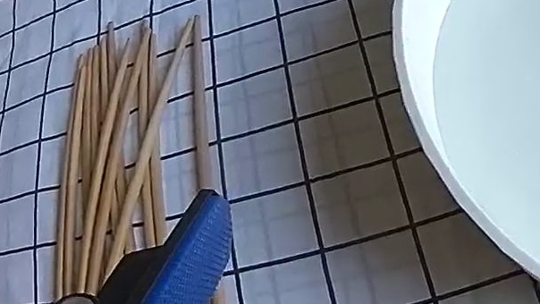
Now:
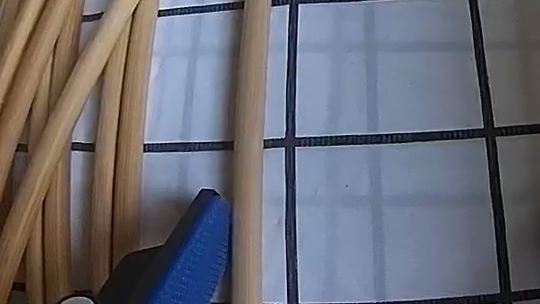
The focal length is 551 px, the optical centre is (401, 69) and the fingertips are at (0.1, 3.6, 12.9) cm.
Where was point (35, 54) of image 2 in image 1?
[106, 193]
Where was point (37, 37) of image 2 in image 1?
[105, 180]
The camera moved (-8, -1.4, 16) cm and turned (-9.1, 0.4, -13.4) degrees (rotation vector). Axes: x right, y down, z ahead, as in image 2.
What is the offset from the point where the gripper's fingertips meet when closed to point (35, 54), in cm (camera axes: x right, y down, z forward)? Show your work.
Same point in image 1: (106, 193)
Lens distortion: too large to triangulate
Depth: about 12.6 cm
Right of the camera: about -10.0 cm
Down from the camera: about -0.4 cm
Offset = (right, down, depth) - fingertips = (-10.0, -0.4, 12.6) - (0.1, 3.6, 12.9) = (-10.1, -4.0, -0.3) cm
Would the fingertips close on that exact spot? no
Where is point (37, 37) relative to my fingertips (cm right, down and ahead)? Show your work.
Same point in image 1: (105, 180)
Lens distortion: too large to triangulate
Depth: about 12.8 cm
Right of the camera: about -10.1 cm
Down from the camera: about -0.9 cm
Offset = (right, down, depth) - fingertips = (-10.1, -0.9, 12.8) - (0.1, 3.6, 12.9) = (-10.2, -4.5, -0.1) cm
Would the fingertips close on that exact spot? no
